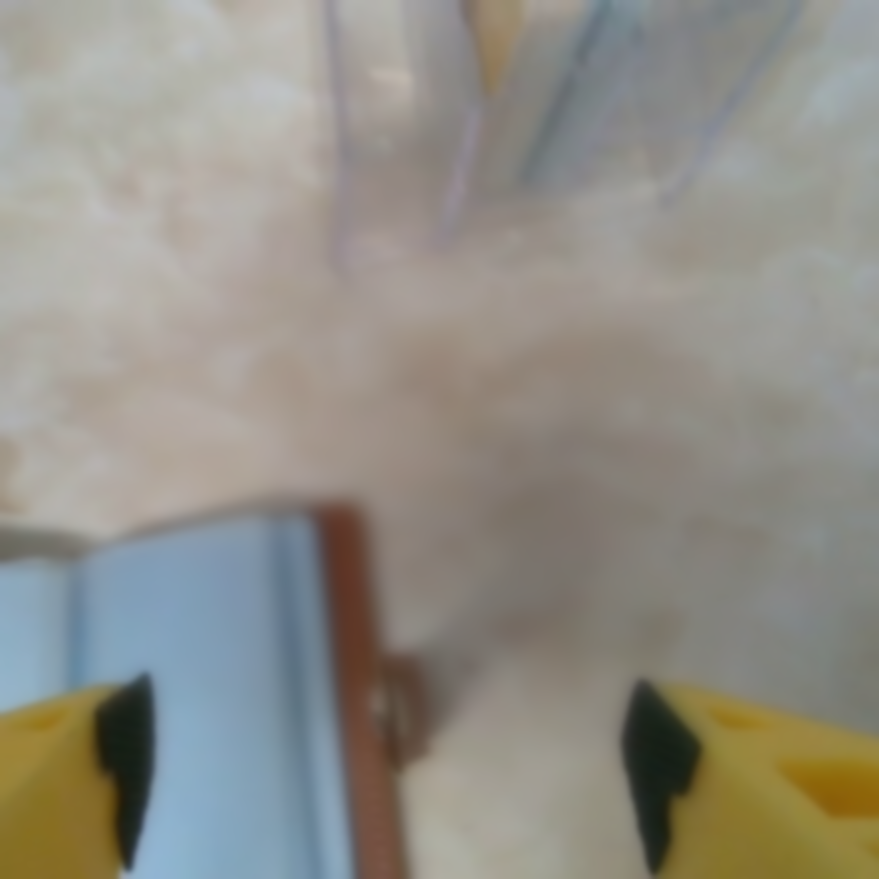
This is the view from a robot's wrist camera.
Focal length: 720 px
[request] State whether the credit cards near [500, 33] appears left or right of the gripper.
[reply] right
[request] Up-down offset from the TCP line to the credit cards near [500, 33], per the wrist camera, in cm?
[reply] 8.5cm up
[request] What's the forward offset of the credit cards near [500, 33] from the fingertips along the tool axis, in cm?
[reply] roughly 10.0cm
